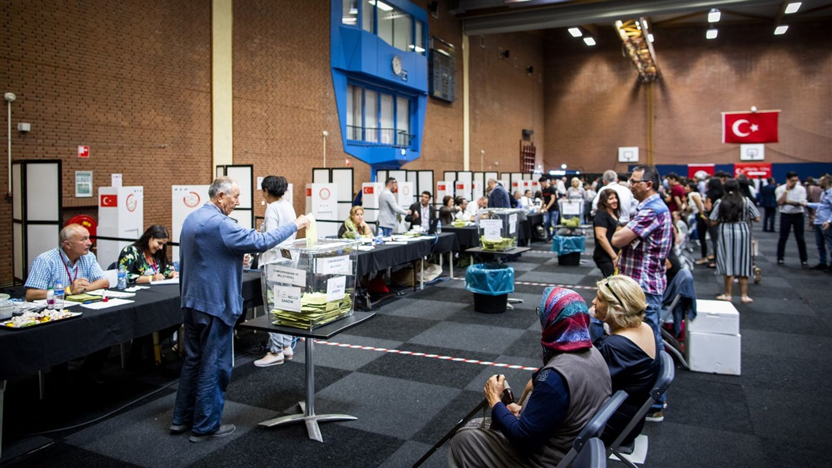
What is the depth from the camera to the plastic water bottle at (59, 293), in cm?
385.2
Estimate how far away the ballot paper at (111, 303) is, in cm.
373.6
